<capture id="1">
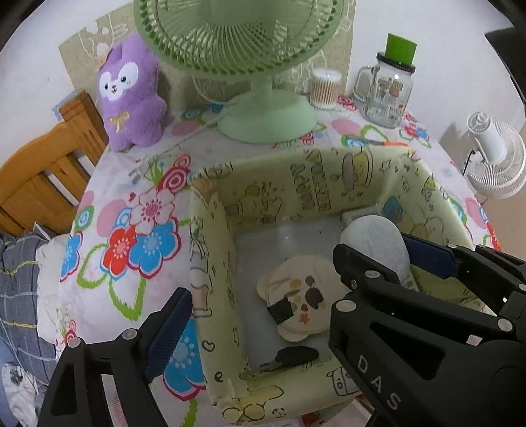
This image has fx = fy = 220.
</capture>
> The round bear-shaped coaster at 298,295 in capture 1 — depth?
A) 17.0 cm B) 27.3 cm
A
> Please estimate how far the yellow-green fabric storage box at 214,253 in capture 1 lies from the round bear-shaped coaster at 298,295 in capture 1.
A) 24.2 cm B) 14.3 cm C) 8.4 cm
C
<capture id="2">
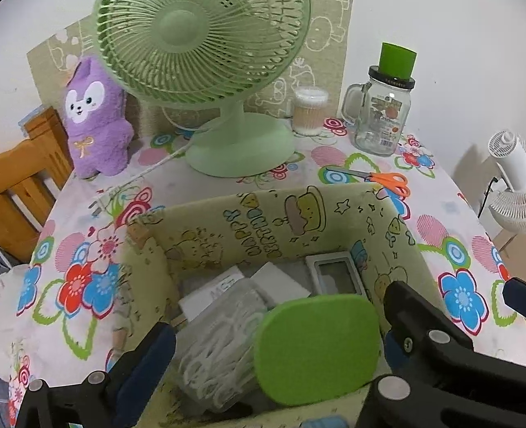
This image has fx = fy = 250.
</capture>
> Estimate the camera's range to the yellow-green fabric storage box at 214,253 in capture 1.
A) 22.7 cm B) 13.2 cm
B
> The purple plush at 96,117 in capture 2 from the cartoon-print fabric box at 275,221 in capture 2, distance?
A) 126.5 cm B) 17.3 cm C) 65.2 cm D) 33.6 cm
D
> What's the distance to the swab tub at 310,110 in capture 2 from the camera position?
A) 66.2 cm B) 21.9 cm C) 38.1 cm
C
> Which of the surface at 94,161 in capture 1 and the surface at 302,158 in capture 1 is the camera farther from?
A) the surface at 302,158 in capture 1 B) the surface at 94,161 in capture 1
B
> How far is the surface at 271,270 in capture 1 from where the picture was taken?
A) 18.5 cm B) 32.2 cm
A
